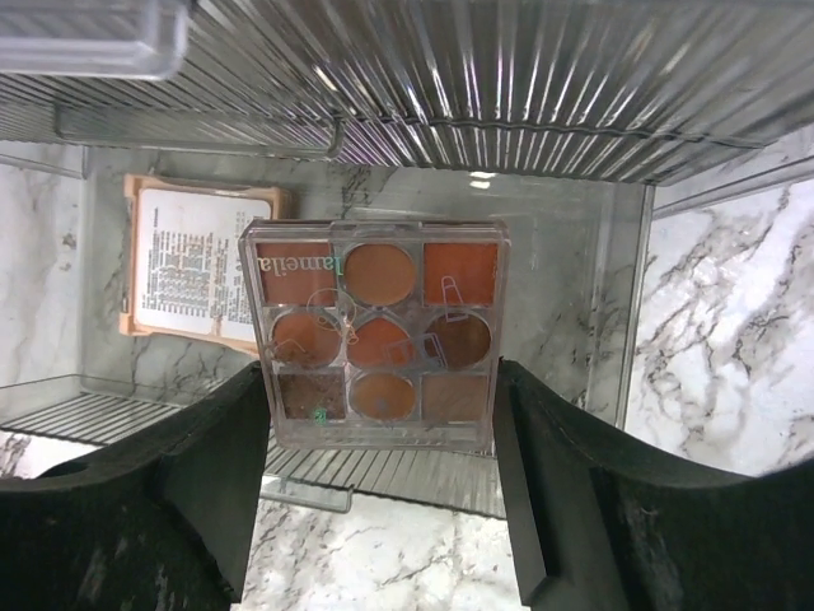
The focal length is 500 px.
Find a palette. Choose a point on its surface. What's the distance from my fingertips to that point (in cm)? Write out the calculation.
Where the fingertips would meet: at (391, 374), depth ≈ 14.9 cm
Palette: at (377, 312), depth ≈ 13.2 cm
Ahead = object depth - fingertip depth = 13.2 - 14.9 = -1.7 cm
Right of the fingertips ≈ -0.3 cm
Down from the fingertips ≈ -1.9 cm
Straight-line distance = sqrt(ahead^2 + right^2 + down^2) = sqrt((-1.7)^2 + (-0.3)^2 + (-1.9)^2) = 2.6 cm
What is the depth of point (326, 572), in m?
0.23
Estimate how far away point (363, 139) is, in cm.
11.7
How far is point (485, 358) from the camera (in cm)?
13.6
